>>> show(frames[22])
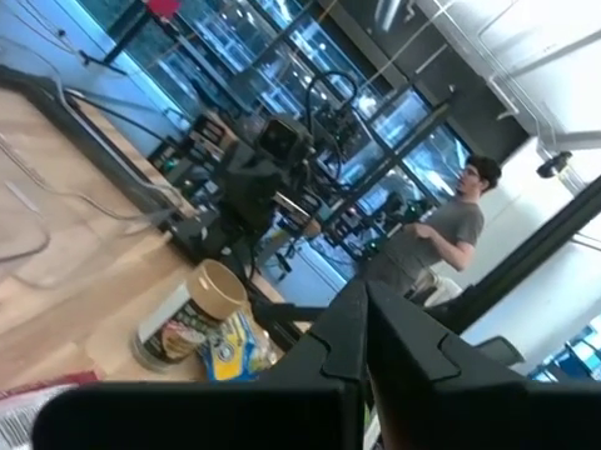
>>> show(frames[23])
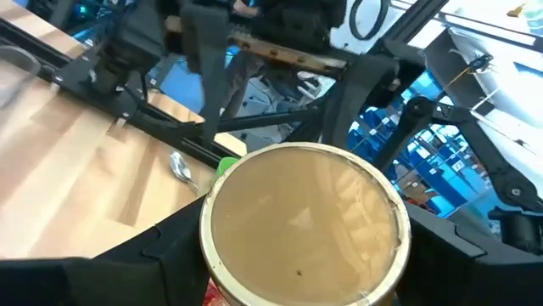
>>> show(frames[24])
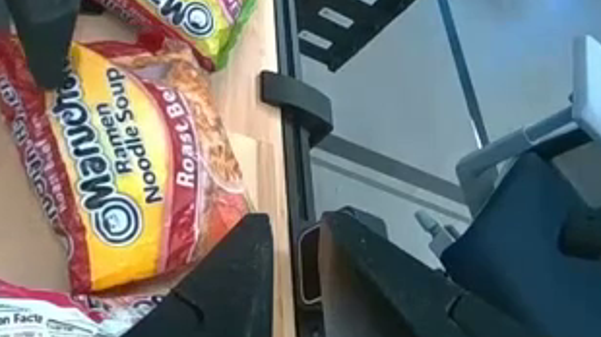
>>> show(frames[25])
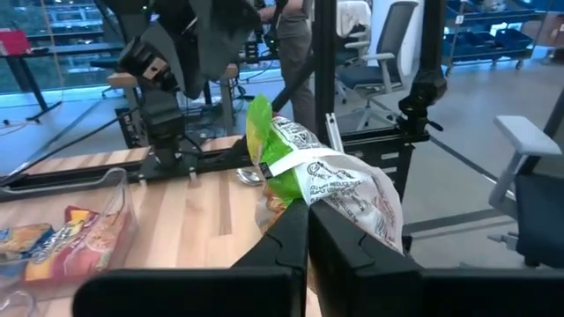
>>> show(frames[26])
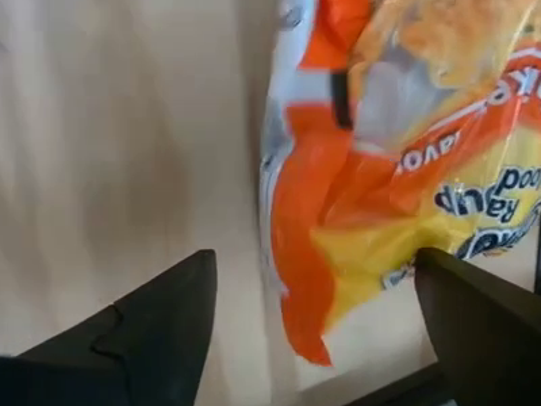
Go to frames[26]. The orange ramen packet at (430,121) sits 0.1 meters from the camera.
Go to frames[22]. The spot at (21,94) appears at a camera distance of 0.6 meters.
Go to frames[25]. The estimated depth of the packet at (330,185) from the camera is 0.1 meters.
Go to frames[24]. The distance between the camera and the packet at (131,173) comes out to 0.3 meters.
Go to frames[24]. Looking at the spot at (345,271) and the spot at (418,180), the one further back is the spot at (418,180).
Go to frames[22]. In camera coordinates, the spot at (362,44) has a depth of 4.0 meters.
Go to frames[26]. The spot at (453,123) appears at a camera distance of 0.1 meters.
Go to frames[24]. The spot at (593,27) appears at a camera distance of 3.9 meters.
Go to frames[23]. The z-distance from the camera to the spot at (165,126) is 0.5 meters.
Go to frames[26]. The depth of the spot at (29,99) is 0.1 meters.
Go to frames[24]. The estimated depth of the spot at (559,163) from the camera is 1.3 meters.
